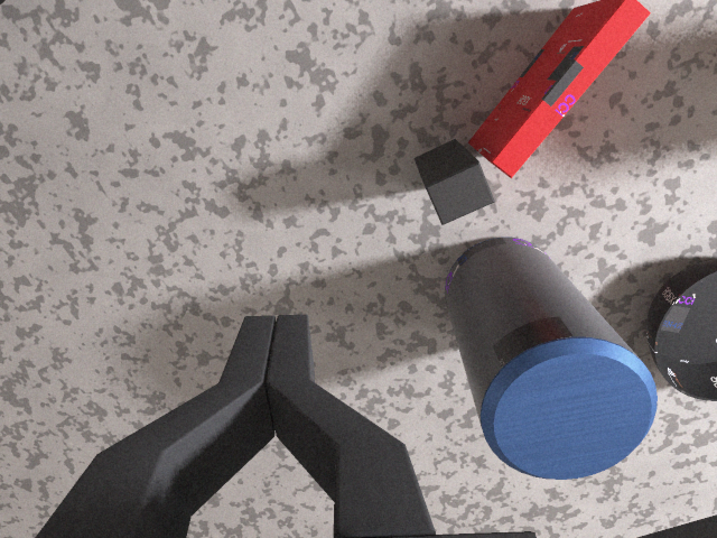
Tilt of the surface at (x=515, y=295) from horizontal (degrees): 90
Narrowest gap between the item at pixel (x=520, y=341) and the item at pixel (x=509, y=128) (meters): 0.05
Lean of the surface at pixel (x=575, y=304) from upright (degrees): 0
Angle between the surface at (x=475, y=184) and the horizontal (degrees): 0
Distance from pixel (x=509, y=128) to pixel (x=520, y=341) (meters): 0.09
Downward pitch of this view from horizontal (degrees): 68
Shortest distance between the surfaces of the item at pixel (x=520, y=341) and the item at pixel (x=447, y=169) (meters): 0.04
